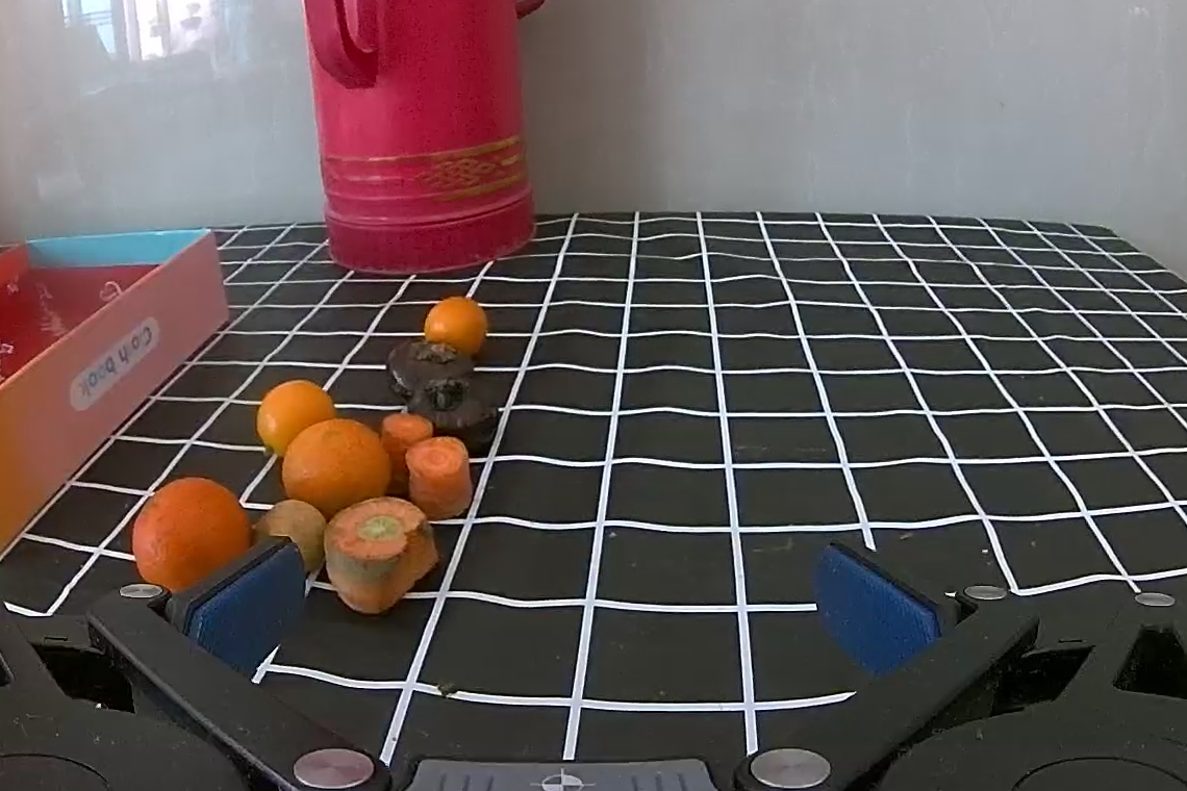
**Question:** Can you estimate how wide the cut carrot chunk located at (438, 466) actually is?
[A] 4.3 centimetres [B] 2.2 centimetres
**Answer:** [B]

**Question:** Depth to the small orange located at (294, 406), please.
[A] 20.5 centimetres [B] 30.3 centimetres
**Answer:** [B]

